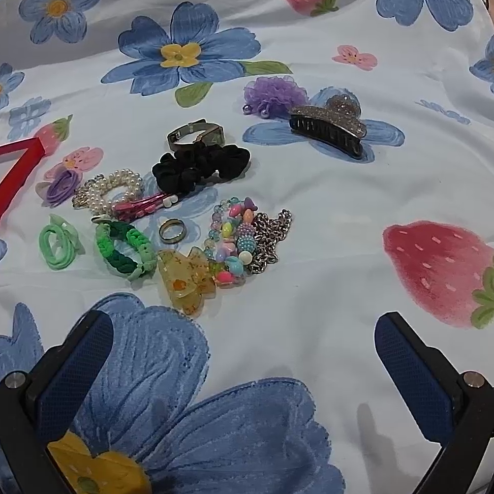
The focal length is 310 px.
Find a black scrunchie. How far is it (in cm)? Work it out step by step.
Location: (178, 173)
Opposite edges: (156, 179), (247, 150)
Span in the image = √((247 - 156)² + (179 - 150)²) = 96 px
Actual span ≈ 8.9 cm
Distance = focal length · actual span / span in the image = 310 · 8.9 / 96 = 28.7 cm
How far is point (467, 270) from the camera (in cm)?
19.5
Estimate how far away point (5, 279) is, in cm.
21.8
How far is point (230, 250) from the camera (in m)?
0.233
